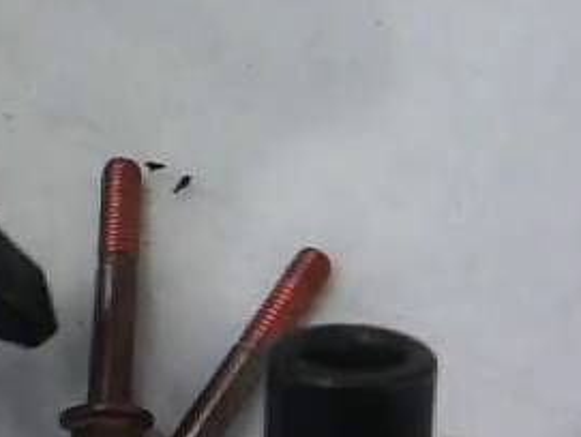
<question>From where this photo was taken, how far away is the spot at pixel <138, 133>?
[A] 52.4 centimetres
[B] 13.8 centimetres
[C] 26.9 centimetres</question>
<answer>C</answer>
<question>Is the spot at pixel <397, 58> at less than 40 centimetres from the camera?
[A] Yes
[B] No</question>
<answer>A</answer>
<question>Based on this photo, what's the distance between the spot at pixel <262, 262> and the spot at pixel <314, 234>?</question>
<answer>1.4 centimetres</answer>
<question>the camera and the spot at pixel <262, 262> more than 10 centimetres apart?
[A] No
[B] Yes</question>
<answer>B</answer>
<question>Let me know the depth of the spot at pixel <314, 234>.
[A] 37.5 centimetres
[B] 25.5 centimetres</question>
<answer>B</answer>
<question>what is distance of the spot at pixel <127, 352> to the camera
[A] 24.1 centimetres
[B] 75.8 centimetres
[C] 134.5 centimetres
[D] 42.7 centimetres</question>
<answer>A</answer>
